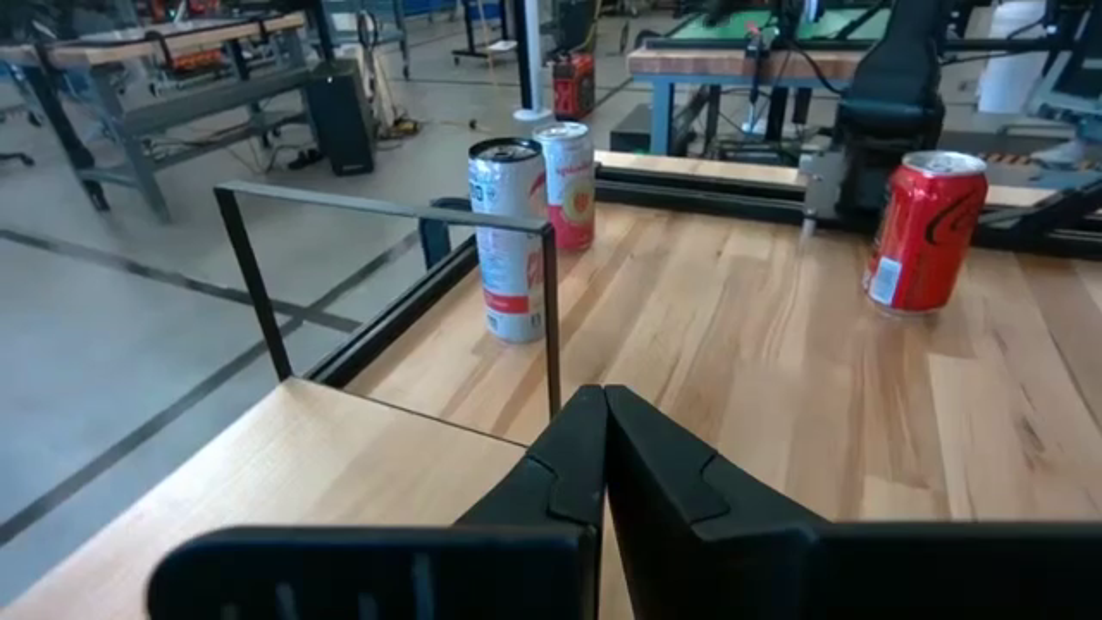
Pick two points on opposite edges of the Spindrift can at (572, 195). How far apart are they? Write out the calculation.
True size ~ 12.9 cm
Opposite edges: (561, 122), (580, 248)
Size in the image = sqrt((580 - 561)**2 + (248 - 122)**2) = 127 px
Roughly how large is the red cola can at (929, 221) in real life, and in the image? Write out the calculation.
True size ~ 12.8 cm
Opposite edges: (906, 312), (947, 152)
Size in the image = sqrt((947 - 906)**2 + (312 - 152)**2) = 165 px
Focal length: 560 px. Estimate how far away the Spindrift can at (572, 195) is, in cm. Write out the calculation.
Depth = focal length * true size / size in the image = 560 * 12.9 / 127 = 56.9 cm
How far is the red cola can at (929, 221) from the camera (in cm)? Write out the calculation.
Depth = focal length * true size / size in the image = 560 * 12.8 / 165 = 43.4 cm
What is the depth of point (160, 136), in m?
3.519
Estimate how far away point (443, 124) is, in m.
4.375
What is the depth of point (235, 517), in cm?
28.2
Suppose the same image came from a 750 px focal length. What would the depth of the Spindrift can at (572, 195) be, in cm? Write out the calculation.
Depth = focal length * true size / size in the image = 750 * 12.9 / 127 = 76.2 cm
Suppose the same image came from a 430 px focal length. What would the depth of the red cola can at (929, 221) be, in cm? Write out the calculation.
Depth = focal length * true size / size in the image = 430 * 12.8 / 165 = 33.4 cm
